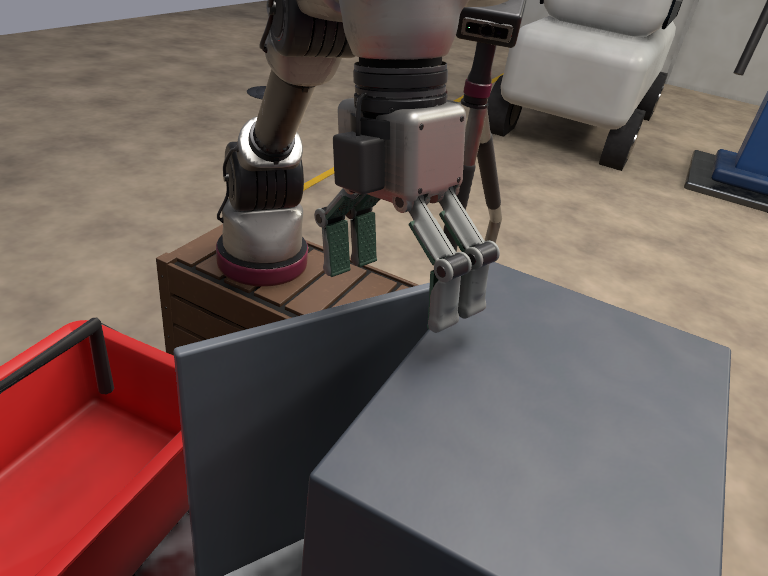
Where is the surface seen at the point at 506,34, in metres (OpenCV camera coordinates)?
(0.194, -0.401, 0.940)

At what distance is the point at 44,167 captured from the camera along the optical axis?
3275 mm

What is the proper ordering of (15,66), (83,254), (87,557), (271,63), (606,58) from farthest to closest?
(15,66), (606,58), (83,254), (271,63), (87,557)

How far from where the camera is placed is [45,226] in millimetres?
2788

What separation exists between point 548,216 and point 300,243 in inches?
105.54

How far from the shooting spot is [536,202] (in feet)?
12.172

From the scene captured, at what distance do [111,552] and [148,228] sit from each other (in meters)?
2.547

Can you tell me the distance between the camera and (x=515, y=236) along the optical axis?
3.298m

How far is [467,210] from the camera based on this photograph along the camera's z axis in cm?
349.3

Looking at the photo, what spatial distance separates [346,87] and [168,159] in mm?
2165

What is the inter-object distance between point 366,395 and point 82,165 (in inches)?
131.72

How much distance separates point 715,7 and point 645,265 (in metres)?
4.812

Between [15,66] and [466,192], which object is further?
[15,66]

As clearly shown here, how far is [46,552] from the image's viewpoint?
2.030 feet

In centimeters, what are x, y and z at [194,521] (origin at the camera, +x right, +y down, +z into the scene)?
(-17.1, 21.1, 53.7)

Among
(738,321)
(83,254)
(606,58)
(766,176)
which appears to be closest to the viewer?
(83,254)

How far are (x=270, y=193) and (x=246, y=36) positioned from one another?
19.461 feet

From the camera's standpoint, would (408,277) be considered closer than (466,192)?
No

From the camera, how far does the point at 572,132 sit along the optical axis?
497.1 centimetres

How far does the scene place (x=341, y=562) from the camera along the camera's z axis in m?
0.363

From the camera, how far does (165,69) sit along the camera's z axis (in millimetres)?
5001

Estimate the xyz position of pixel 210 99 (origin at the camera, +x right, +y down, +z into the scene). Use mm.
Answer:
(-1322, -1436, 4525)
